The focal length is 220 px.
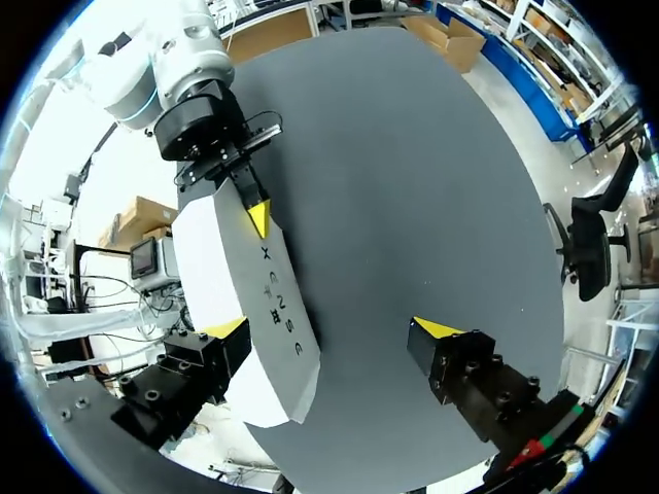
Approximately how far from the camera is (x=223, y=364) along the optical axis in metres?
0.070

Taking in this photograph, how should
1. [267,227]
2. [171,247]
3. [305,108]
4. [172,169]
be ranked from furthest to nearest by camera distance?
[172,169] > [171,247] > [305,108] > [267,227]

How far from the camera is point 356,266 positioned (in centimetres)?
30.5

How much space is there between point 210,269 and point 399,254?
0.796 feet

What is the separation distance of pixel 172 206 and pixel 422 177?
1642mm

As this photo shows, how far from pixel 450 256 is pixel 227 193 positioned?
0.300m

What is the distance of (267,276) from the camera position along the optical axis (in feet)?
0.672

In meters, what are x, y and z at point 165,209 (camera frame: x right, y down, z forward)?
(-1.034, -0.236, 1.040)

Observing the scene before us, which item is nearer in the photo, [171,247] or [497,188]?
[497,188]

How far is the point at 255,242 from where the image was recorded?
207 millimetres

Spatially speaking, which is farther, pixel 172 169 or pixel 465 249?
pixel 172 169

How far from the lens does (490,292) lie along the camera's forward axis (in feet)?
0.891

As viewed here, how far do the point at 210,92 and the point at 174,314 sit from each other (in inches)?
49.53

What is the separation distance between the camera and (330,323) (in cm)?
30.0

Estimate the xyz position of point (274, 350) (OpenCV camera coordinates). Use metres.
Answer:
(-0.047, 0.085, 0.160)

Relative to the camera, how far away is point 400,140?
320 mm

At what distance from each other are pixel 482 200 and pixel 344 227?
0.238 meters

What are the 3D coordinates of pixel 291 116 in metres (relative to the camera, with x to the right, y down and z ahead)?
(-0.075, -0.246, 0.351)

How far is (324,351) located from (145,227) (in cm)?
129.4

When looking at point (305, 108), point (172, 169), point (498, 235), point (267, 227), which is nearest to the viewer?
point (267, 227)

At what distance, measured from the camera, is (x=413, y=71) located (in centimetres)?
33.8

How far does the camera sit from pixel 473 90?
316 mm
